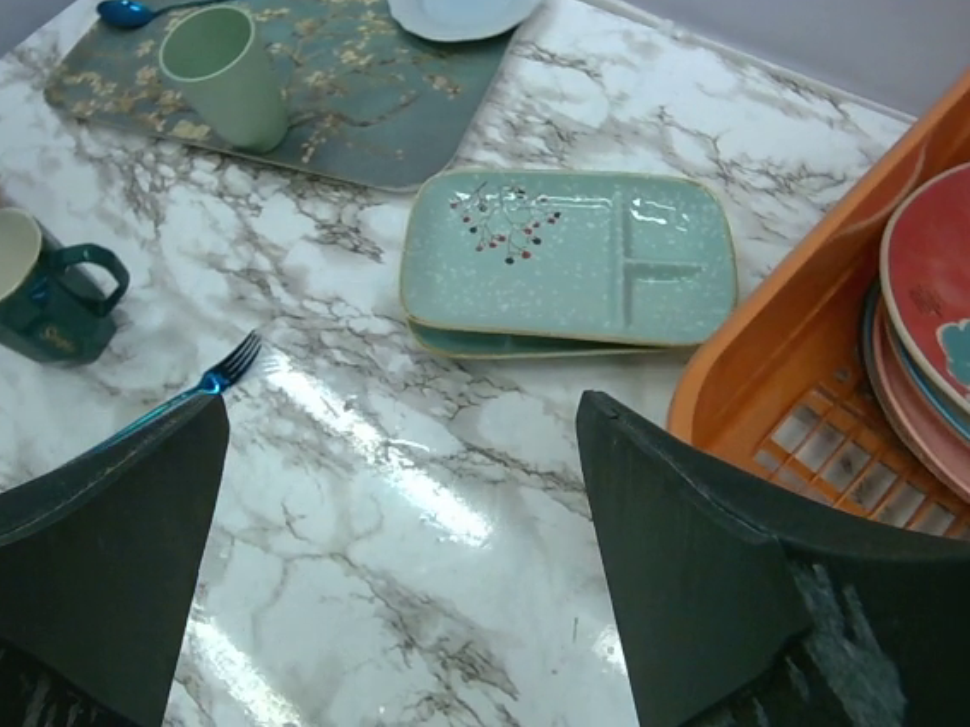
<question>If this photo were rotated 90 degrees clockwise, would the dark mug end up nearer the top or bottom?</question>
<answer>Top</answer>
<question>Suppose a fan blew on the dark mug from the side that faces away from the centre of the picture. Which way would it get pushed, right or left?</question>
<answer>Right</answer>
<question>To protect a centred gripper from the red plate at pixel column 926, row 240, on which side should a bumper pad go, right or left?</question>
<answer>Right</answer>
